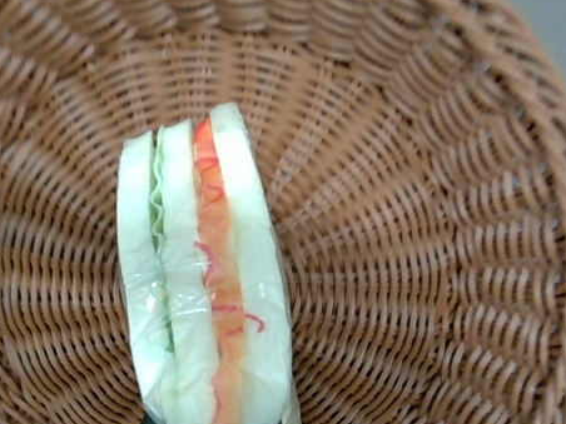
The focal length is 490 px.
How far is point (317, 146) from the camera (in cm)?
20.8
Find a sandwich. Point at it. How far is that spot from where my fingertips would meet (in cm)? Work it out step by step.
Where the fingertips would meet: pixel (219, 414), depth ≈ 16.3 cm
Sandwich: pixel (209, 329), depth ≈ 13.8 cm
Forward = object depth - fingertip depth = 13.8 - 16.3 = -2.5 cm
Right of the fingertips ≈ -0.1 cm
Down from the fingertips ≈ -3.2 cm
Straight-line distance = √(forward² + right² + down²) = √((-2.5)² + (-0.1)² + (-3.2)²) = 4.1 cm
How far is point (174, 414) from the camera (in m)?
0.129
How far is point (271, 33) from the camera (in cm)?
19.8
